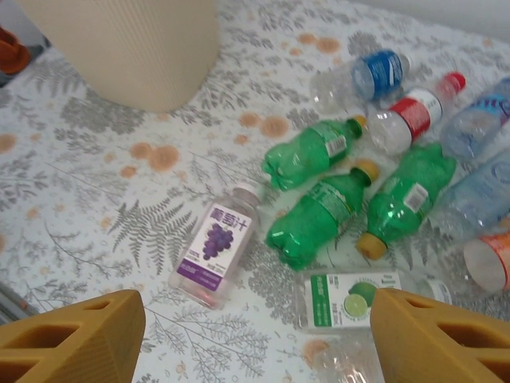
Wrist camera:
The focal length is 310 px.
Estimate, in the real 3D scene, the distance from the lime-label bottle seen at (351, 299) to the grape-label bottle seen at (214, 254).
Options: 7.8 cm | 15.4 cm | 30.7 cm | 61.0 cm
15.4 cm
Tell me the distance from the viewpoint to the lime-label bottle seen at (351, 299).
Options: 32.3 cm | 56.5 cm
32.3 cm
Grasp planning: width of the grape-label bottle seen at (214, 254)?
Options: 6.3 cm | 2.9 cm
6.3 cm
